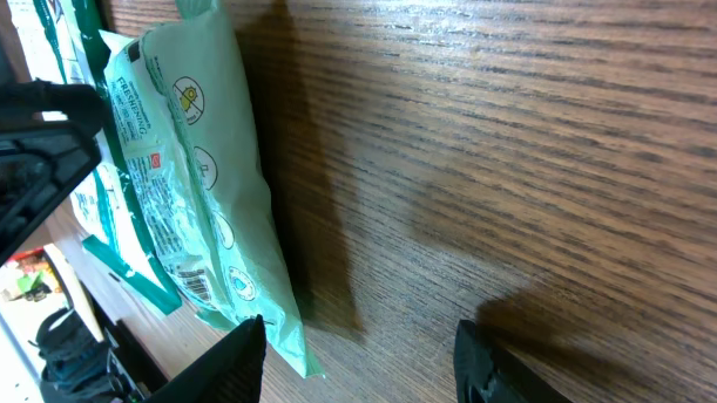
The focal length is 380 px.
Which one is more in the foreground, pixel (389,48) or pixel (238,72)?
Answer:
Pixel (389,48)
is pixel (197,333) closer than 6 in to the camera
Reply YES or NO.
Answer:
NO
distance from camera to pixel (247,325)?
Answer:
Roughly 3.4 in
Report the depth value at pixel (228,66).
Answer:
Roughly 4.1 in
What's the z-distance of pixel (249,266) from the camera?
Answer:
Roughly 4.7 in
Guess how far pixel (61,67) is from the lens.
Answer:
Roughly 8.6 in
